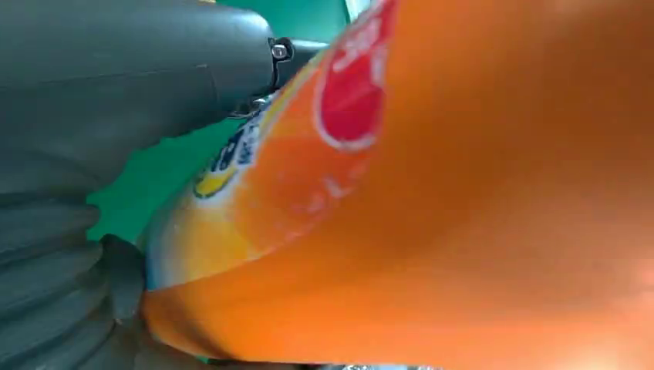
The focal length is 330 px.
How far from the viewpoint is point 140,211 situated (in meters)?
0.317

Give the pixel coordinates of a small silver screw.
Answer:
(279, 51)

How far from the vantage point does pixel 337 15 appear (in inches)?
23.08
